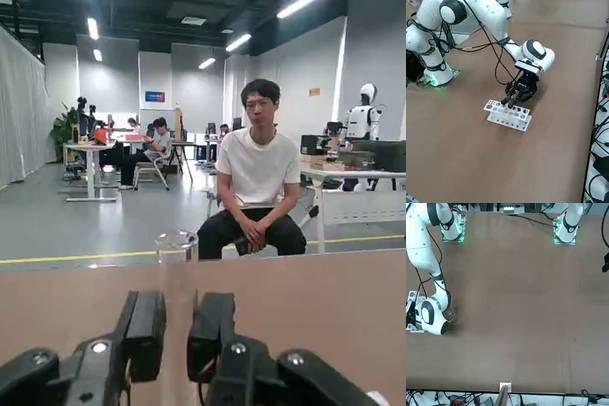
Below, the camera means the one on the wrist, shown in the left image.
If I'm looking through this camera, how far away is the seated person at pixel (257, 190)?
Close to 5.6ft.
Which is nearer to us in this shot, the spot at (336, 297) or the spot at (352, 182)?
It's the spot at (336, 297).
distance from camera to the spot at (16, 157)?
Around 17.4ft.
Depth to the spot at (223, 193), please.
It's roughly 5.7ft from the lens.
